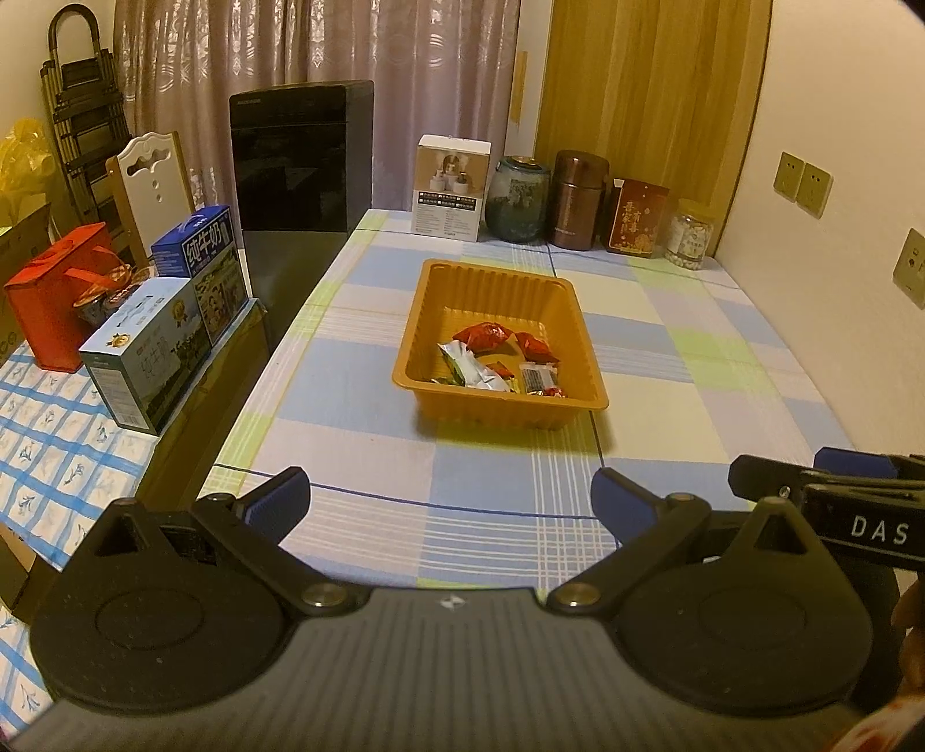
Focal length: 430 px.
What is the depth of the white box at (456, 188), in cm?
80.1
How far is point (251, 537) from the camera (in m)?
0.074
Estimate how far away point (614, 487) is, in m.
0.120
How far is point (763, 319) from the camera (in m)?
0.729
